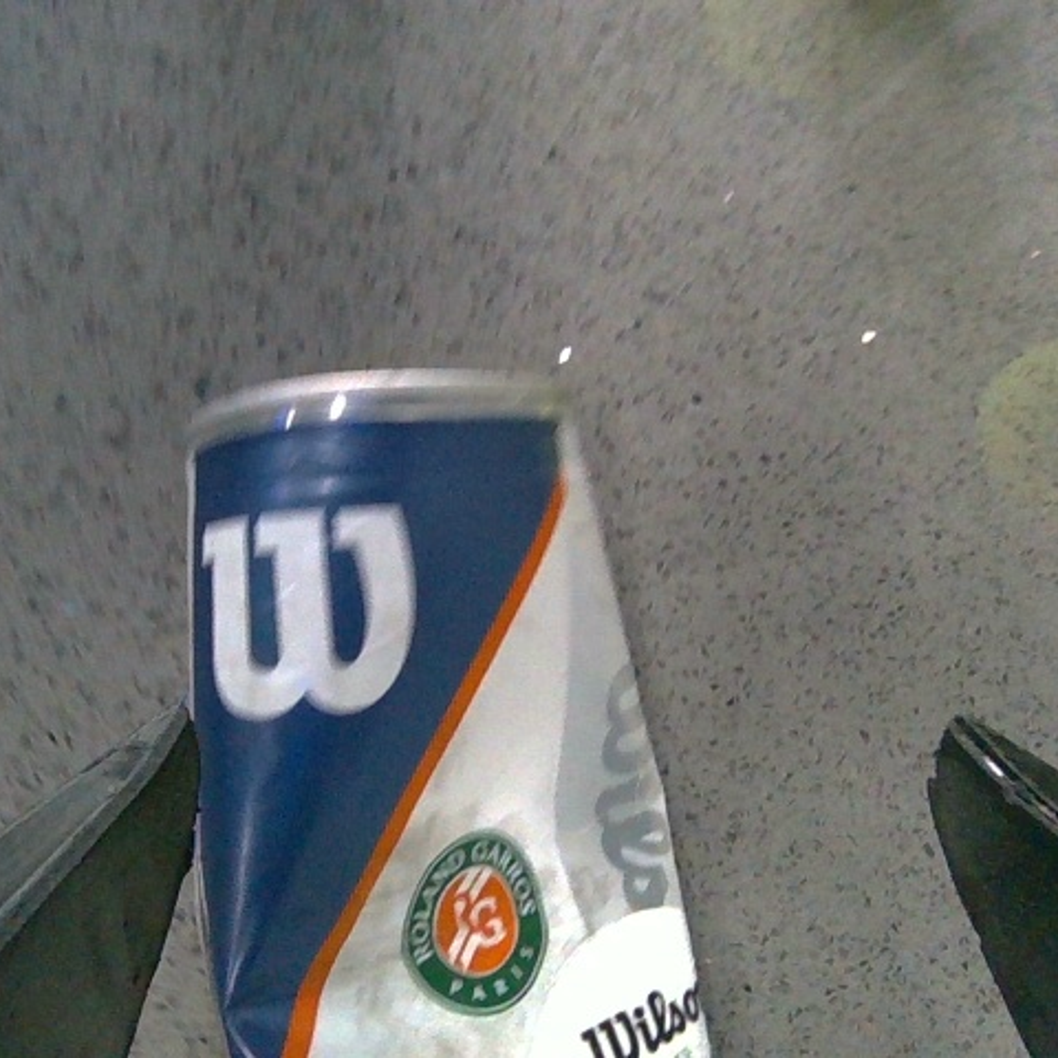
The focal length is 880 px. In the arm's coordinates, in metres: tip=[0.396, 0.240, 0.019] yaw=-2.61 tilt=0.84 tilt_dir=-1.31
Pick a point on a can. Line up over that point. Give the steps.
Can: pixel (415, 748)
Where the gripper would land: (460, 747)
Gap right in the picture ≈ -0.007 m
Gap up in the picture ≈ 0.000 m
Picture right, in the arm's axes = (cos(yaw), sin(yaw)) = (cos(-2.61), sin(-2.61)) = (-0.862, -0.507)
Picture up, in the arm's axes = (-sin(yaw), cos(yaw)) = (0.507, -0.862)
Move = gap right × picture right + gap up × picture up = -0.007 × (-0.862, -0.507) + 0.000 × (0.507, -0.862) = (0.006, 0.004) m
Goal = tip + move = (0.396, 0.240) + (0.006, 0.004) = (0.402, 0.244) m
Length of the move = √(0.006² + 0.004²) = 0.007 m
Already lined up (within 0.02 m)? 0.007 < 0.02, so yes
